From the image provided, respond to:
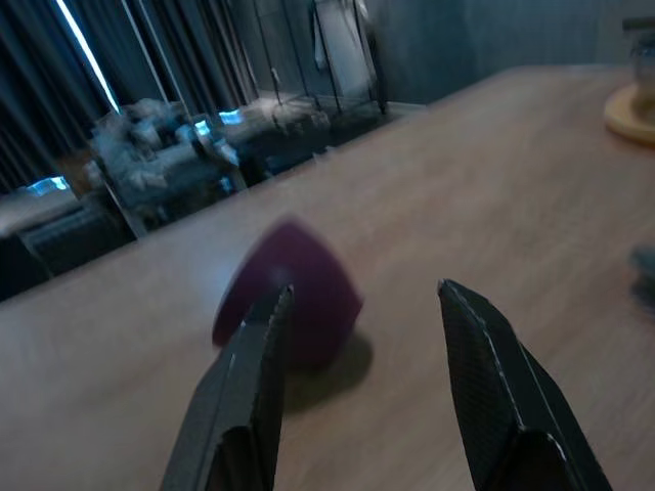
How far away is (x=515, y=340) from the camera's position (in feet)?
0.257

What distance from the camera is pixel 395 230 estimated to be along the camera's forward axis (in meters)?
0.343

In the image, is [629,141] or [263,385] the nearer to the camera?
[263,385]

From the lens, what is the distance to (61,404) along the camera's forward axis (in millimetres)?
260

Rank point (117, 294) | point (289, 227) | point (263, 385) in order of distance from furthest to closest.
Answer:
point (117, 294)
point (289, 227)
point (263, 385)

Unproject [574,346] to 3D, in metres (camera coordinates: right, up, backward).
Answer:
(0.119, -0.051, -0.204)

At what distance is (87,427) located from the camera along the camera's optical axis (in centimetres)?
23.8

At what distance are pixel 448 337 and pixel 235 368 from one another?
5.2cm

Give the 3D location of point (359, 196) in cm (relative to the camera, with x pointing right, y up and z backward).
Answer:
(2.7, 4.5, -41.4)

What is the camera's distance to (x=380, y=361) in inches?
8.85

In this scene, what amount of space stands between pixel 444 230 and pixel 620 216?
11.7cm

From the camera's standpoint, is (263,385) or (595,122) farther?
(595,122)

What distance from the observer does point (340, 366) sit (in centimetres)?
23.0

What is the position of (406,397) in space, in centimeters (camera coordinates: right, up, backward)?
(3.6, -7.5, -20.2)

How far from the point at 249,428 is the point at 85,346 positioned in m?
0.299

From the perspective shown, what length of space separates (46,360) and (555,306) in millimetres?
345

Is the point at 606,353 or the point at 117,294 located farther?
the point at 117,294

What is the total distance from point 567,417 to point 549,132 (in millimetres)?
432

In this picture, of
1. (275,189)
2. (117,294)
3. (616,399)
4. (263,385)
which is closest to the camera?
(263,385)

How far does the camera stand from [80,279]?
1.337 feet

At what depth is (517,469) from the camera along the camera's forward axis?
0.230 ft

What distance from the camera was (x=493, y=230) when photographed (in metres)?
0.307

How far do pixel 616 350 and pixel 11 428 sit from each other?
34.0 cm
